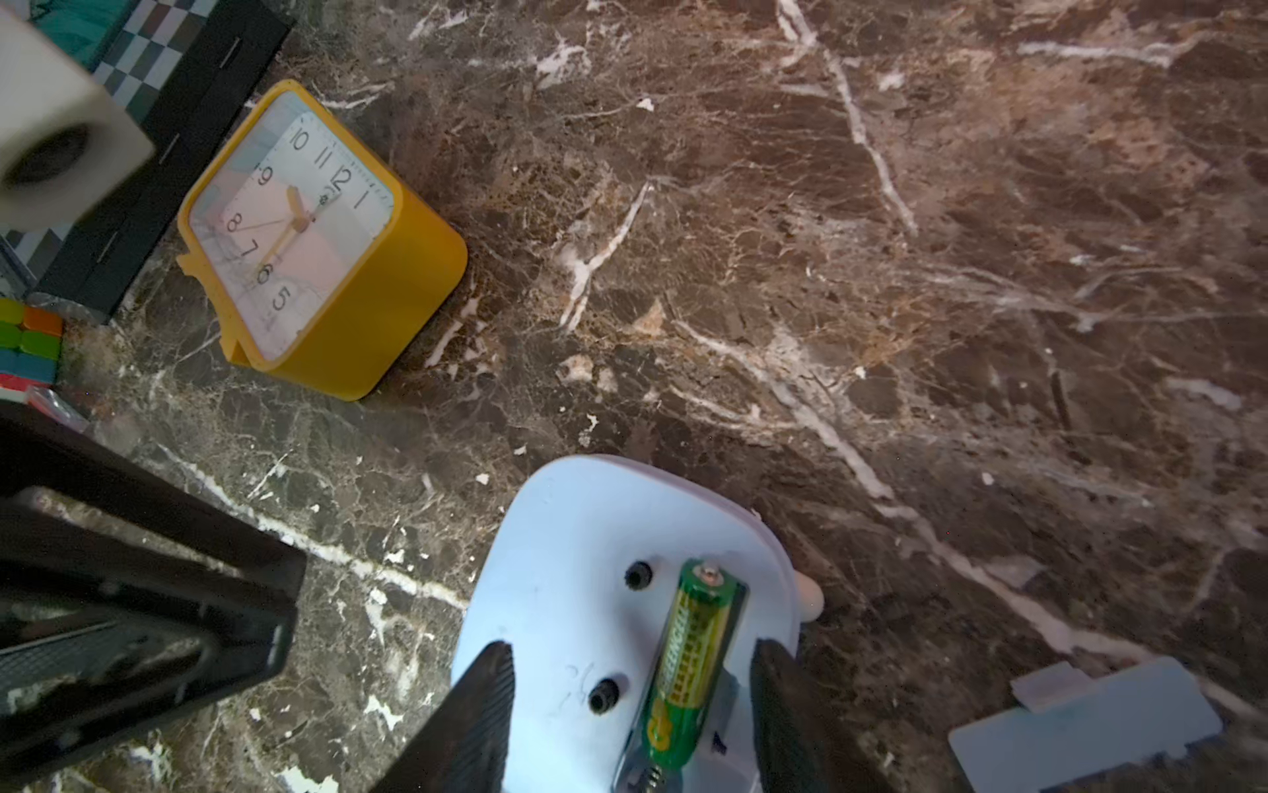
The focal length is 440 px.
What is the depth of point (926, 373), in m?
0.15
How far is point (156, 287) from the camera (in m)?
0.31
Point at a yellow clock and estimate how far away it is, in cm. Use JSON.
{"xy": [323, 257], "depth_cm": 21.0}
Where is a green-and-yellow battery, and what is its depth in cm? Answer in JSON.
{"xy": [710, 590], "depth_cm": 10.7}
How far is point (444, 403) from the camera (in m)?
0.20
